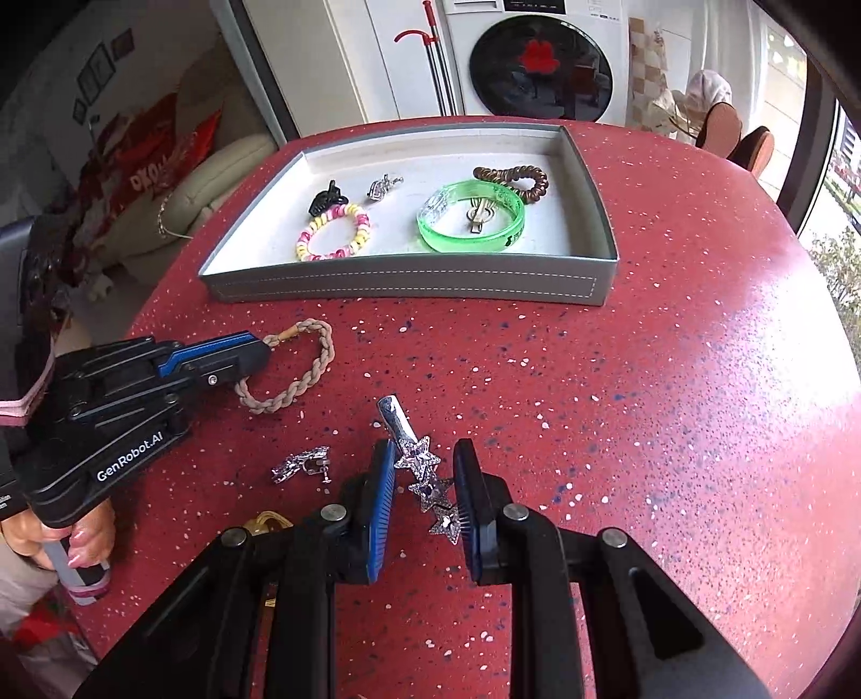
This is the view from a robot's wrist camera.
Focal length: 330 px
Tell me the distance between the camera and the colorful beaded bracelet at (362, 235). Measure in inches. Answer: 9.0 inches
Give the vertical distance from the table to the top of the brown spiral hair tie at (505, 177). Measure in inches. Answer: 1.0 inches
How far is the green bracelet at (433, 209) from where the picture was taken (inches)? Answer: 8.7 inches
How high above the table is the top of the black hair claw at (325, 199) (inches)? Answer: 0.8 inches
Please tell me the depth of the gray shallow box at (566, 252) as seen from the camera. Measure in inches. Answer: 7.5 inches
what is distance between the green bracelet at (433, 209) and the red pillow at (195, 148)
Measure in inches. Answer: 56.3 inches
